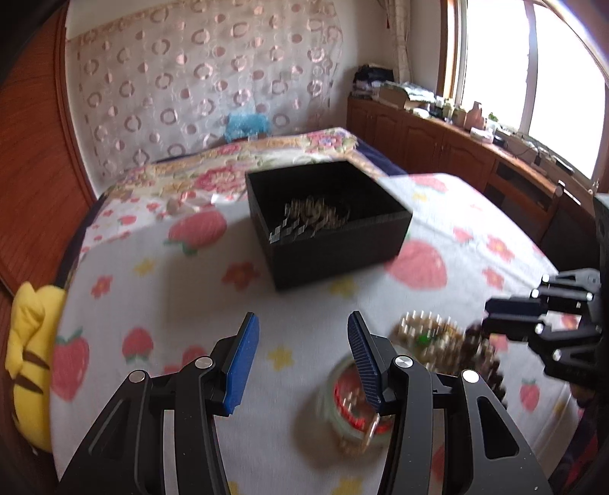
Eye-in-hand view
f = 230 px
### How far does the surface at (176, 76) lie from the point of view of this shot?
~1171 millimeters

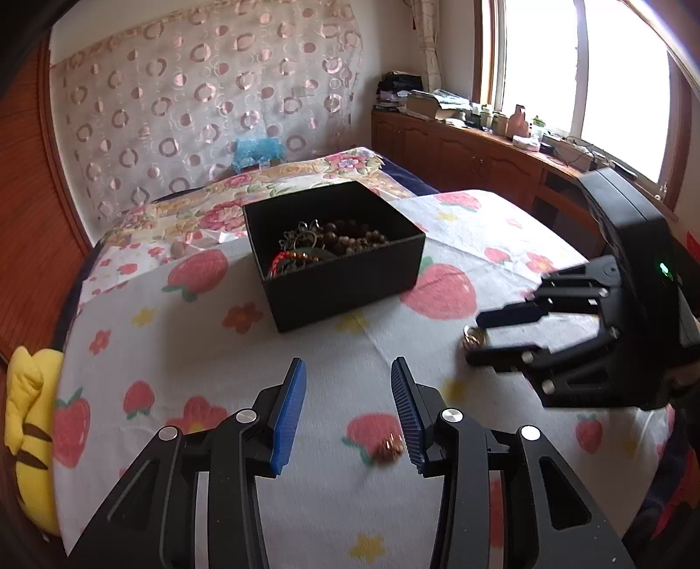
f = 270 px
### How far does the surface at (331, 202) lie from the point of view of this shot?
~274 millimeters

